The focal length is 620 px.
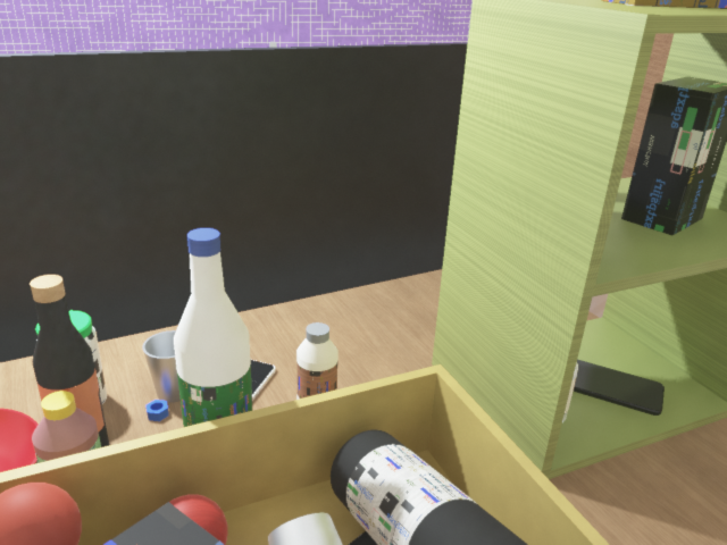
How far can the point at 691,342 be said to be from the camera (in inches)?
35.48

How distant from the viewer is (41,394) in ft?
2.23

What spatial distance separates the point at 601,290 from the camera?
0.63 m

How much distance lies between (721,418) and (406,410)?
45.9 centimetres

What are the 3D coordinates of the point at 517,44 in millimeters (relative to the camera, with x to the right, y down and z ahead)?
(160, -237, 649)

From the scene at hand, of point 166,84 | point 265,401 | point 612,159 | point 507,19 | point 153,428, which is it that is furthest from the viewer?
point 166,84

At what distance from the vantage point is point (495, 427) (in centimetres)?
63.8

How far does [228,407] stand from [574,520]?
0.35 metres

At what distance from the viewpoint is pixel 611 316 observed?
103.6 centimetres

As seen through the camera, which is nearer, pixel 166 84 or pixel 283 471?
pixel 283 471

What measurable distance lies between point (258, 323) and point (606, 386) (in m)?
0.54

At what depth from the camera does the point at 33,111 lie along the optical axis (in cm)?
87.5

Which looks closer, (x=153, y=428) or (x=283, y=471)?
(x=283, y=471)

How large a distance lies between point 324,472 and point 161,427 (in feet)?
0.75

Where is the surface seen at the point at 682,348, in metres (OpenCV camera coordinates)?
(0.468, 0.111, 0.917)

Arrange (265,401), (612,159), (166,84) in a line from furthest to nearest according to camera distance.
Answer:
(166,84), (265,401), (612,159)

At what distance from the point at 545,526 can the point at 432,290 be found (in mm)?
610

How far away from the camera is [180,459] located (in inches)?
24.30

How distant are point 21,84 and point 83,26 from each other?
6.204ft

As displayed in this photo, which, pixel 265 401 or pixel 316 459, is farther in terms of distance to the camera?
pixel 265 401

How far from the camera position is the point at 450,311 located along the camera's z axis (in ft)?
2.83

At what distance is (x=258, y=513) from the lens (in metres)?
0.67

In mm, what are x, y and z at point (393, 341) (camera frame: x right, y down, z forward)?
(48, 109, 989)
